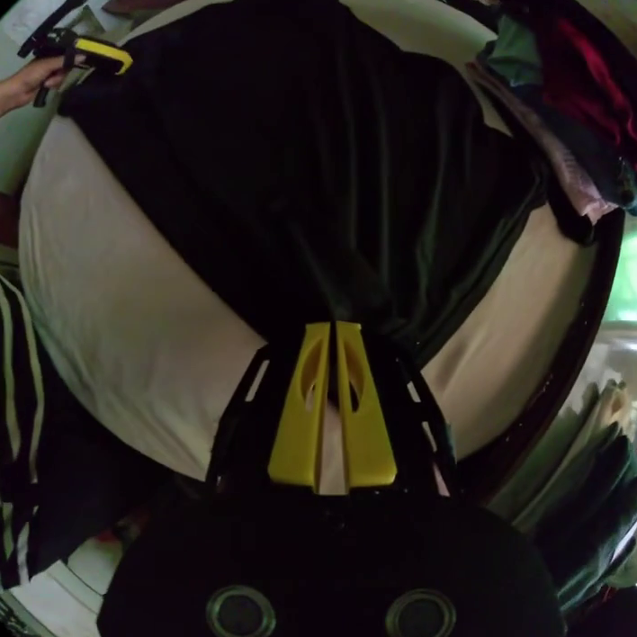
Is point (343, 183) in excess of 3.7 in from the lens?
yes

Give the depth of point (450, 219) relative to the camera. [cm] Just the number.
22.2

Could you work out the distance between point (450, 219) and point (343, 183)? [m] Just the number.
0.112

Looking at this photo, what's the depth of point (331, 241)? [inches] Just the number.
8.6

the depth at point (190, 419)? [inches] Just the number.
8.7

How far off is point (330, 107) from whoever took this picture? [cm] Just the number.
22.0

